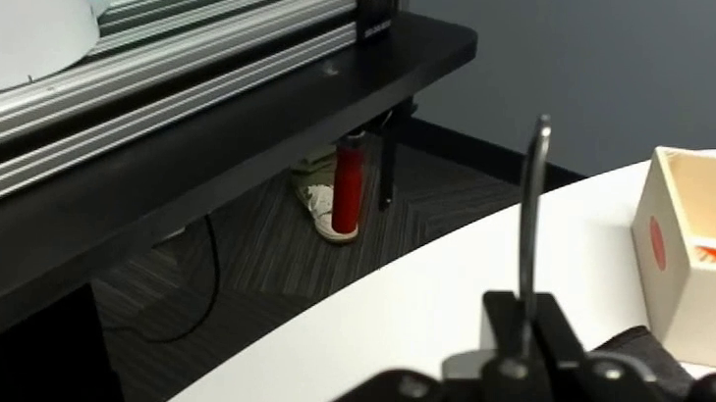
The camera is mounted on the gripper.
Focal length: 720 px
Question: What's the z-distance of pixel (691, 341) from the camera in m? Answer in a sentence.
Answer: It's 0.36 metres away.

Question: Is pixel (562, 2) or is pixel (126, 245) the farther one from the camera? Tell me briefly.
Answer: Pixel (562, 2), by depth.

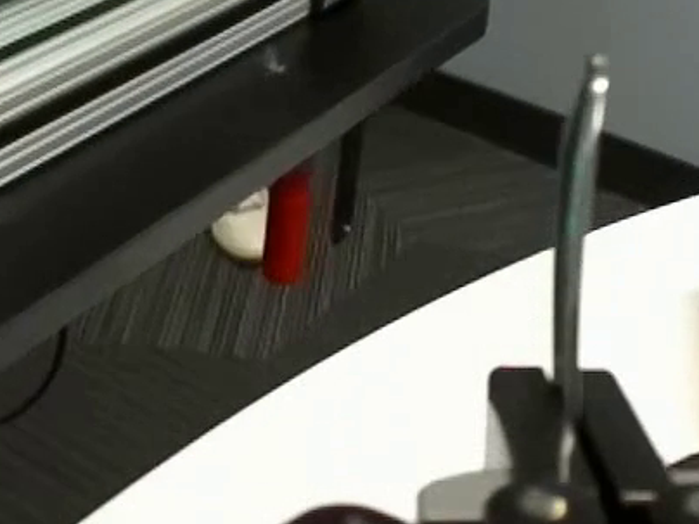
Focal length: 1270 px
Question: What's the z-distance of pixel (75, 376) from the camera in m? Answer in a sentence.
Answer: It's 1.62 metres away.

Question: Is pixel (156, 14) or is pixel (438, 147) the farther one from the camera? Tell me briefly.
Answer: Pixel (438, 147), by depth.

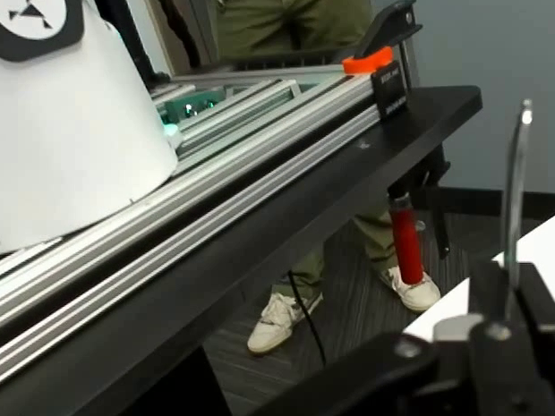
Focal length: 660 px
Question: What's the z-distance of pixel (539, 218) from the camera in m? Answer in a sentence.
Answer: It's 1.98 metres away.

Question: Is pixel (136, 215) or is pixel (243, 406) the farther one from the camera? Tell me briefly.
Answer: Pixel (243, 406), by depth.

